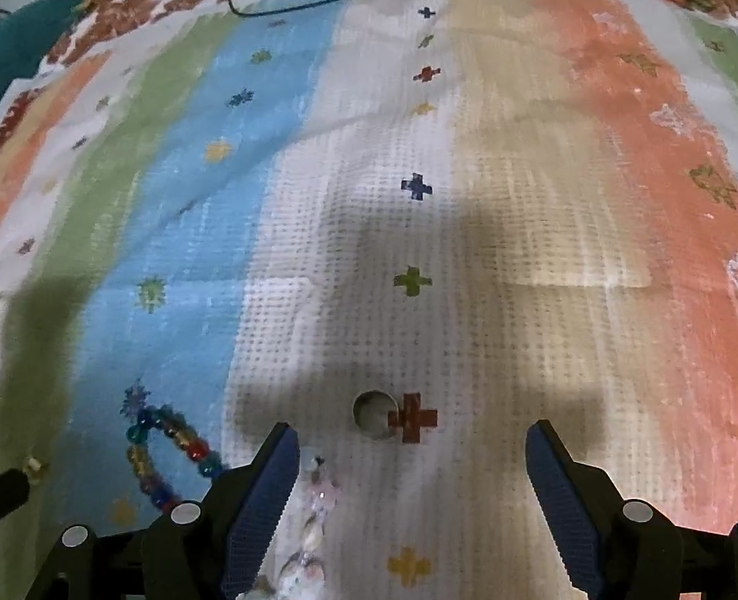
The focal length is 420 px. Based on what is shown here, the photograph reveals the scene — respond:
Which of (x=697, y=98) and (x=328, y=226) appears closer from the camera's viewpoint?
(x=328, y=226)

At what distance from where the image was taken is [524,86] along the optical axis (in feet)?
0.82

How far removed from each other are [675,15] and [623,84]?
246 mm

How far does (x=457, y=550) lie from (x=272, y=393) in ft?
0.33

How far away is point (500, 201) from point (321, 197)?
9.2 cm

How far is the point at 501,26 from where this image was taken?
292mm

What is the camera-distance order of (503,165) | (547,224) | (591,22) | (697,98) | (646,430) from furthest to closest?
(591,22) → (697,98) → (503,165) → (547,224) → (646,430)

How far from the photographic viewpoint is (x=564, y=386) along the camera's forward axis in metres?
0.15

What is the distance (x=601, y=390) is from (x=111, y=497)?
237 mm

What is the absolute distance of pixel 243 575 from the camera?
6.8cm

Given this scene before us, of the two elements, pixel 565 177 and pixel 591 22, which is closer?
pixel 565 177

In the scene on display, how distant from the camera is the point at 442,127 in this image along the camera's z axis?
0.23 metres

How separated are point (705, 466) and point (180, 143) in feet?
1.23

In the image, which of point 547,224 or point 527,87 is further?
point 527,87

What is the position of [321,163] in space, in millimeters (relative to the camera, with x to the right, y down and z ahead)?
(-28, -77, 225)

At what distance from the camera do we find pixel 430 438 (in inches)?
6.02

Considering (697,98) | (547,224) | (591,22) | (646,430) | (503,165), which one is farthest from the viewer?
(591,22)

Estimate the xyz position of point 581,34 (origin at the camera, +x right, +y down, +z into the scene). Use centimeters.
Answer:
(18.0, -24.6, 28.5)

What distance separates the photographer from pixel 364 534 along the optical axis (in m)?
0.14

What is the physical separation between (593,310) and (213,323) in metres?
0.18

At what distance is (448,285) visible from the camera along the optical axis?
0.594 ft

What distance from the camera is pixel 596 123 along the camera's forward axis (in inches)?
8.82

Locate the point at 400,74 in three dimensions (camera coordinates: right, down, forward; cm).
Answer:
(1.8, -16.1, 26.7)
